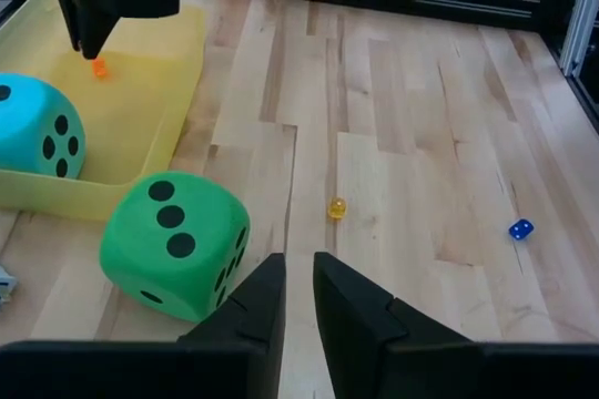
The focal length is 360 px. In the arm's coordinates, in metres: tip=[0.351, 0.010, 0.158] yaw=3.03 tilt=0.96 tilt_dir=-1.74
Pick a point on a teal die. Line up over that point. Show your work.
Teal die: pixel (2, 123)
Going straight down, the gripper lands at: (265, 370)
Error right in the image ≈ -0.192 m
Error up in the image ≈ 0.142 m
Image right, in the arm's axes = (cos(yaw), sin(yaw)) = (cos(3.03), sin(3.03)) = (-0.994, 0.111)
Image up, in the arm's axes = (-sin(yaw), cos(yaw)) = (-0.111, -0.994)
Move = error right · image right + error up · image up = -0.192 · (-0.994, 0.111) + 0.142 · (-0.111, -0.994) = (0.175, -0.162) m
Target = tip + move = (0.351, 0.010) + (0.175, -0.162) = (0.526, -0.152) m
Length of the move = √(0.175² + (-0.162)²) = 0.238 m
Already lined up (within 0.02 m)? 0.238 ≥ 0.02, so no
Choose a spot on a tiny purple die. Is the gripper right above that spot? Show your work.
Tiny purple die: pixel (523, 227)
Going straight down, the gripper lands at: (265, 370)
Error right in the image ≈ 0.232 m
Error up in the image ≈ 0.120 m
Image right, in the arm's axes = (cos(yaw), sin(yaw)) = (cos(3.03), sin(3.03)) = (-0.994, 0.111)
Image up, in the arm's axes = (-sin(yaw), cos(yaw)) = (-0.111, -0.994)
Move = error right · image right + error up · image up = 0.232 · (-0.994, 0.111) + 0.120 · (-0.111, -0.994) = (-0.244, -0.094) m
Target = tip + move = (0.351, 0.010) + (-0.244, -0.094) = (0.107, -0.084) m
Length of the move = √((-0.244)² + (-0.094)²) = 0.261 m
Lined up (within 0.02 m)? 0.261 ≥ 0.02, so no
